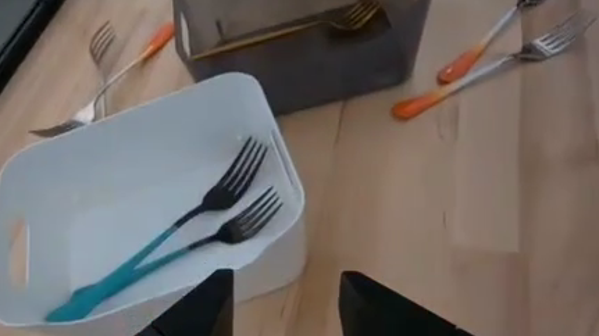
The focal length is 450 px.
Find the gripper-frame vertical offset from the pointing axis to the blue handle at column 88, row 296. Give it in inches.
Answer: down: 4 in
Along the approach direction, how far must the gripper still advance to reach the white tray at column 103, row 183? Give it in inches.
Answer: ~10 in
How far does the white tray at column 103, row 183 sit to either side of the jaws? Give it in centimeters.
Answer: left: 13 cm
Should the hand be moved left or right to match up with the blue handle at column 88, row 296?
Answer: left
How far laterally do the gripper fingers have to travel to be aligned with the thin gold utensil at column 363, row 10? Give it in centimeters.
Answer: right: 9 cm
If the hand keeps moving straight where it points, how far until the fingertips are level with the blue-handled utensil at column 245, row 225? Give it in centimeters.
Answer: ~22 cm
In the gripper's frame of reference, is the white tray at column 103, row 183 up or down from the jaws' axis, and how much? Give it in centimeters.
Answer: down: 4 cm
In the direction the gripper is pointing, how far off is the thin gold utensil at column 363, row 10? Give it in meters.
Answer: ~0.37 m
